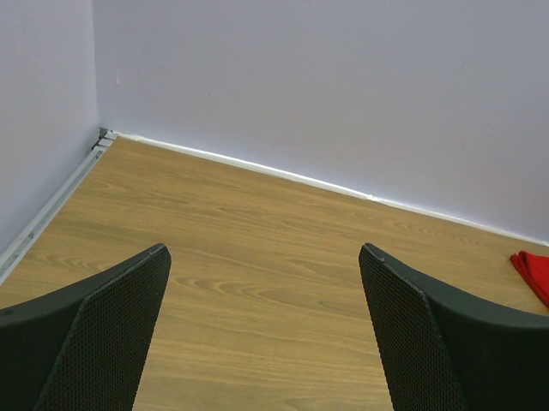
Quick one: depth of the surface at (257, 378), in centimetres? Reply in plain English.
In this image, the depth of the surface at (257, 378) is roughly 40.2 centimetres.
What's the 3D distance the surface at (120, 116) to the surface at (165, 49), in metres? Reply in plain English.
The actual distance between the surface at (120, 116) and the surface at (165, 49) is close to 0.177 metres.
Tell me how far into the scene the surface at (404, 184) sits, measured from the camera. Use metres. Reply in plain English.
The depth of the surface at (404, 184) is 0.782 metres.
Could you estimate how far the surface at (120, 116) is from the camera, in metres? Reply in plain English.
The surface at (120, 116) appears at a camera distance of 0.688 metres.
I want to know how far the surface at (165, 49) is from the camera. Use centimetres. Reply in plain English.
From the lens, the surface at (165, 49) is about 60.5 centimetres away.
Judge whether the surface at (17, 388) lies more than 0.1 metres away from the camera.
No
